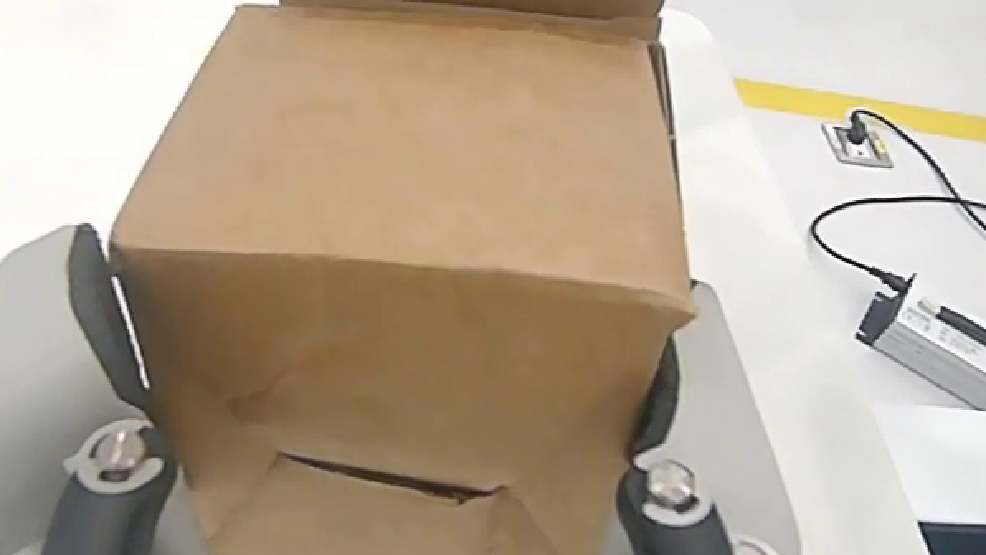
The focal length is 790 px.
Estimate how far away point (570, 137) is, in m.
0.113
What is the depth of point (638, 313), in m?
0.097
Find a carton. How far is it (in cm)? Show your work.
Pixel: (407, 185)
Edge pixels: (112, 228), (691, 281)
Apparent size = sqrt((691 - 112)**2 + (281 - 228)**2) = 581 px
True size ~ 7.4 cm
Depth = focal length * true size / apparent size = 790 * 7.4 / 581 = 10.1 cm
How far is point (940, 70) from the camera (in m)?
1.830
